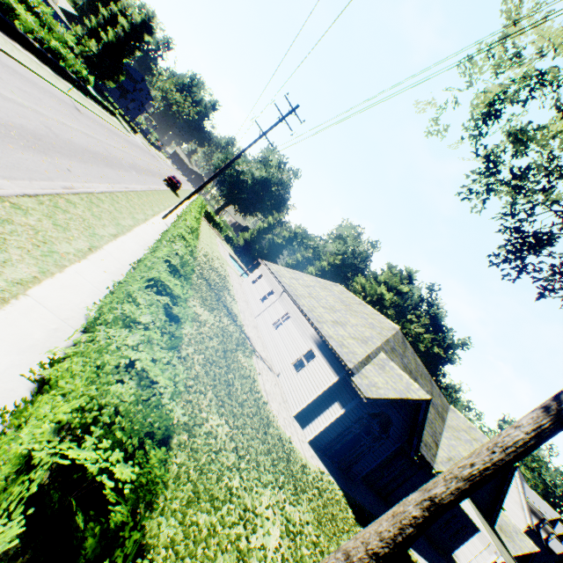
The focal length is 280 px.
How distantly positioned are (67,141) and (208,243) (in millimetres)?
18000

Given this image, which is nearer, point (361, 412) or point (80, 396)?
point (80, 396)

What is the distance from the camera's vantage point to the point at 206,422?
6.81 meters

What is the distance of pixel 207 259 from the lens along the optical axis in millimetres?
23453

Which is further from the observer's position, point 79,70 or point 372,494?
point 79,70

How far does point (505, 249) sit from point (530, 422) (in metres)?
5.58

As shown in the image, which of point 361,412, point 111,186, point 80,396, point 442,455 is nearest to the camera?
point 80,396

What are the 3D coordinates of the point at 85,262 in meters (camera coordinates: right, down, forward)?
(-4.97, -0.48, 7.14)

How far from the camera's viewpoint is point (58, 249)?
6.54m

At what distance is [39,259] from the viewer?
226 inches

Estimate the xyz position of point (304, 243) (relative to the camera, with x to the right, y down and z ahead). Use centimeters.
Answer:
(571, -938, 6900)

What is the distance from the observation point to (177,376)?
365 centimetres

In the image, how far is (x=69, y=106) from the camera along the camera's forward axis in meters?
19.7

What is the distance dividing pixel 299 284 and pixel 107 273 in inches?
730

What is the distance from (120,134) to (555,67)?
126 feet

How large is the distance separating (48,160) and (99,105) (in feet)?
110

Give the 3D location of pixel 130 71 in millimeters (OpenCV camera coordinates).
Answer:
(-39190, -54501, 73125)

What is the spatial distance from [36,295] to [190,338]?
191 inches

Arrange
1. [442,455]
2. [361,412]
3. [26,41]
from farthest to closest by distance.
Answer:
[26,41]
[442,455]
[361,412]

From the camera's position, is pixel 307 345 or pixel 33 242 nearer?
pixel 33 242

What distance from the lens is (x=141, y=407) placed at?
2.76 m

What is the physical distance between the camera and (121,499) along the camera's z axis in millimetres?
2287

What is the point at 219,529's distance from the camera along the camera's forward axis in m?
4.95
